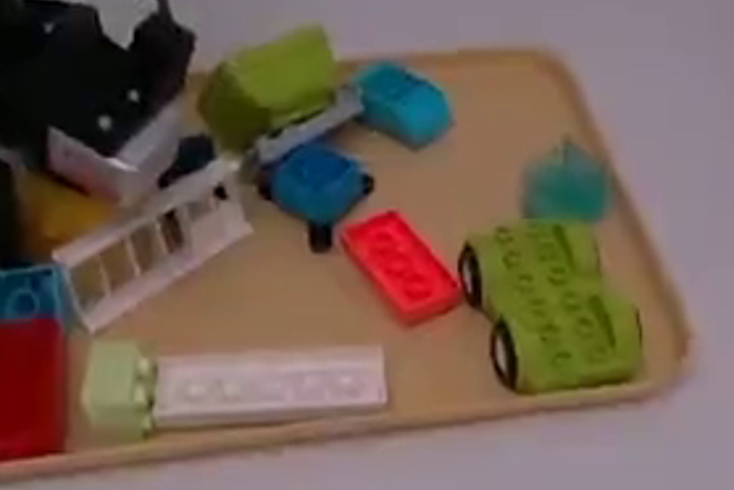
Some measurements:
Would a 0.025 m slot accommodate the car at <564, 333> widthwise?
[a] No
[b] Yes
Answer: a
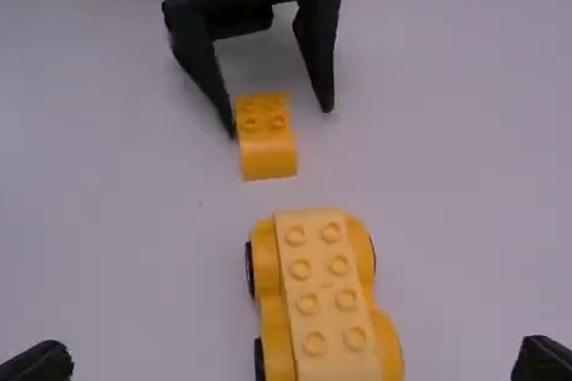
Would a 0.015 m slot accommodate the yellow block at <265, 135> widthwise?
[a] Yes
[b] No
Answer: b
